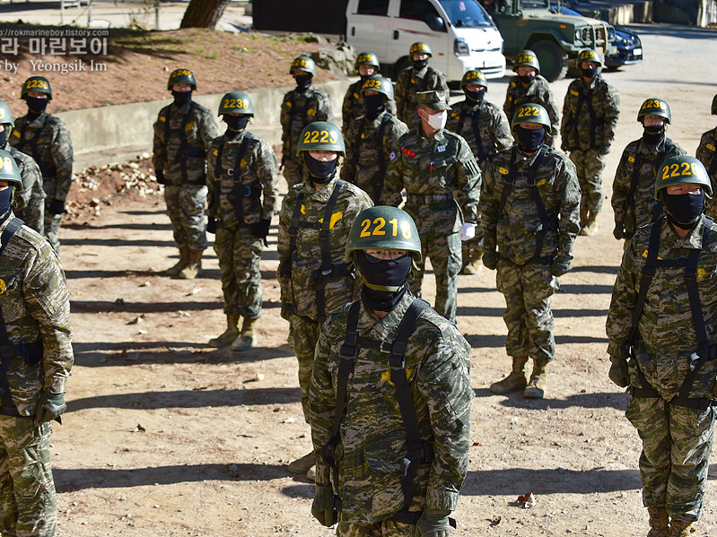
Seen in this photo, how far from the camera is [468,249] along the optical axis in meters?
12.2

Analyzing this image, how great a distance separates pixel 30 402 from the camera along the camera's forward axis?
5241 millimetres

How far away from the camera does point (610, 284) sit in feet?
38.2

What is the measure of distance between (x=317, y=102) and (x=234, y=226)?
3772 millimetres

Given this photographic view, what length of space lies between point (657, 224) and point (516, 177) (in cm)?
236

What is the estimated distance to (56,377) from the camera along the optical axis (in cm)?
524

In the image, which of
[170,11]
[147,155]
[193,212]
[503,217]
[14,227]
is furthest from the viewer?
[170,11]

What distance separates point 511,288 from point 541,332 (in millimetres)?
474

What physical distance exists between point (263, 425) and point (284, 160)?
19.4 ft

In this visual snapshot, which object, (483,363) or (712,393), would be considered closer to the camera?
(712,393)

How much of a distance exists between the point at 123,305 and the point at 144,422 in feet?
11.0

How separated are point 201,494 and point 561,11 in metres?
24.8

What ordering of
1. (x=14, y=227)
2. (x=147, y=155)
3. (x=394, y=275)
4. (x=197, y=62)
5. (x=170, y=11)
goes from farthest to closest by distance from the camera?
(x=170, y=11) → (x=197, y=62) → (x=147, y=155) → (x=14, y=227) → (x=394, y=275)

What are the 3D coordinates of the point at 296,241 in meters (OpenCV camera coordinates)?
(-0.47, -0.20, 6.87)

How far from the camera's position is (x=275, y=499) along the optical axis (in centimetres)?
654

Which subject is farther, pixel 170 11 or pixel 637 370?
pixel 170 11

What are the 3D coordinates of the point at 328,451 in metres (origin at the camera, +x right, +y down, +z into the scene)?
(-0.14, 0.88, 4.34)

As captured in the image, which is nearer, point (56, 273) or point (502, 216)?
point (56, 273)

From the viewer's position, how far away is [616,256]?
12784 mm

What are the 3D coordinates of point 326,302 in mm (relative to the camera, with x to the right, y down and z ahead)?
(-241, 254, 6759)

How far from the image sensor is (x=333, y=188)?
22.4ft

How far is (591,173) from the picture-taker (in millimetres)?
13225

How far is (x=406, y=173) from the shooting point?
8844 millimetres
